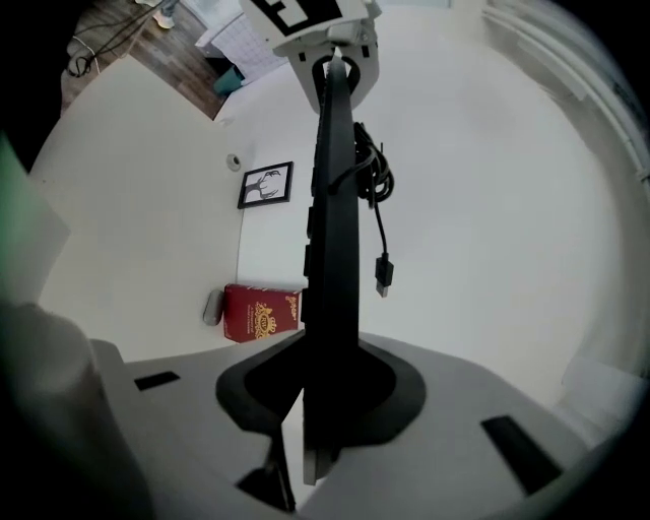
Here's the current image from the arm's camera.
(1) Camera-to-surface at column 302, row 176 range, in cm? Answer in JSON.
Solution: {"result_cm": 47.3}
(2) Camera-to-surface at column 442, row 239 range, in cm? Answer in JSON.
Solution: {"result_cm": 32.8}
(3) Camera-to-surface at column 220, row 333 range, in cm? Answer in JSON.
Solution: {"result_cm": 41.3}
(4) Camera-to-surface at column 444, row 312 range, in cm? Answer in JSON.
Solution: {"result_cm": 30.6}
(5) Camera-to-surface at column 286, row 217 range, in cm? Answer in JSON.
Solution: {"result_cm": 46.6}
